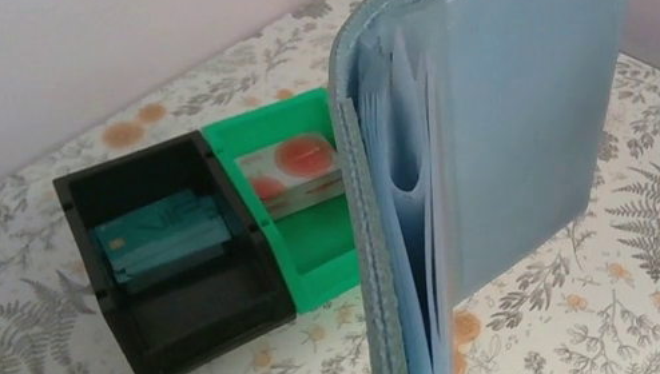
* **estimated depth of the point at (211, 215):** 0.531 m
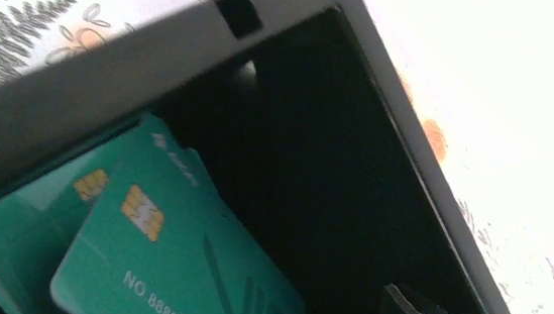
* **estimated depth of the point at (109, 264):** 0.077 m
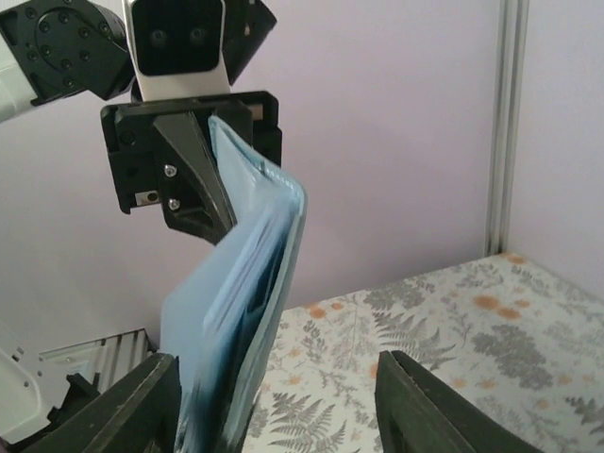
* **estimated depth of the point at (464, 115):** 0.744 m
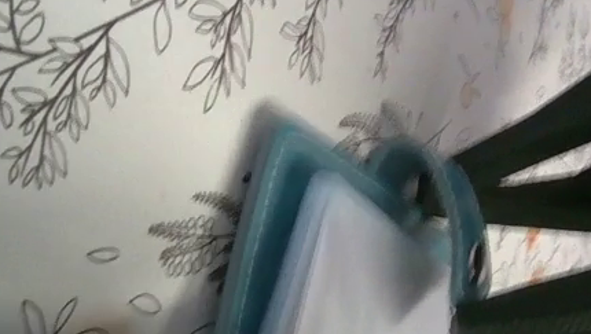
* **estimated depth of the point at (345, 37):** 0.130 m
